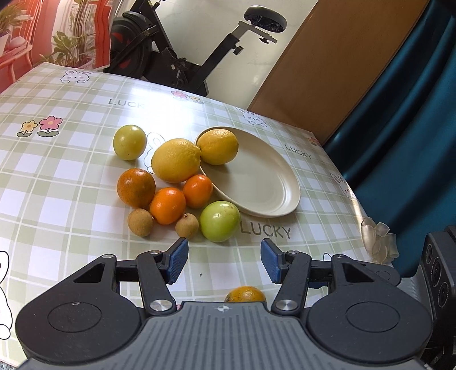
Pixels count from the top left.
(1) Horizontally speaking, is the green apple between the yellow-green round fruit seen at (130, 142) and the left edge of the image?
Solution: no
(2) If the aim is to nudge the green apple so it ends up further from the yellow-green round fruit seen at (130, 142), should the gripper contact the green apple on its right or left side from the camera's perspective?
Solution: left
